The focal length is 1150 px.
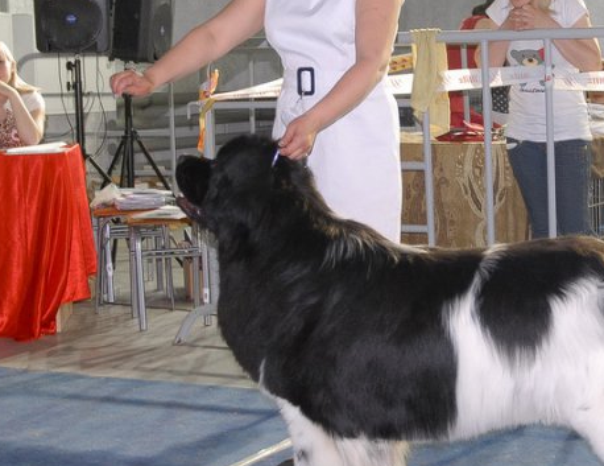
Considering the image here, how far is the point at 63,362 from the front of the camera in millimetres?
5231

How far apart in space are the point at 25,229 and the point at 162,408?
1.66 meters

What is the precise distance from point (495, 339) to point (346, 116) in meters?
0.86

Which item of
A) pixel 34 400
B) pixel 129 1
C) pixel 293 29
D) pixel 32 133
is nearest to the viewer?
pixel 293 29

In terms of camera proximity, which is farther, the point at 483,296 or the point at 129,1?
the point at 129,1

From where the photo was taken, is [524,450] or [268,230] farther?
[524,450]

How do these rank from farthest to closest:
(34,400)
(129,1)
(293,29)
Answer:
(129,1), (34,400), (293,29)

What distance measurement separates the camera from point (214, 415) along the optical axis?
168 inches

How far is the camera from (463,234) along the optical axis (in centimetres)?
563

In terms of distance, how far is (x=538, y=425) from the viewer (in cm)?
394

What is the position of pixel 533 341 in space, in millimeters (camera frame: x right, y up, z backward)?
(527, -247, -2606)

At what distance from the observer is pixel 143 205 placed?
6075 mm

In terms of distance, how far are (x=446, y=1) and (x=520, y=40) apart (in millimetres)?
11362

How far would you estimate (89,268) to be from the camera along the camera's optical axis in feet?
19.1

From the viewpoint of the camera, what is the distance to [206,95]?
526 cm

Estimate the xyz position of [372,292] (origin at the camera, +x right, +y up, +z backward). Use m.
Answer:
(0.17, -0.14, -2.78)

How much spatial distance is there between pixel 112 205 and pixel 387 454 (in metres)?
3.39

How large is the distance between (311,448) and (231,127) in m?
9.10

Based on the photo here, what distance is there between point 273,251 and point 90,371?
2.40m

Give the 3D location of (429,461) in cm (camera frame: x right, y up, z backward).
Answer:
(40, -71, -360)

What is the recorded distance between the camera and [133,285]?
240 inches

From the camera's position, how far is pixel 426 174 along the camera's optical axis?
15.8ft

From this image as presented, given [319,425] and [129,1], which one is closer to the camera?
[319,425]
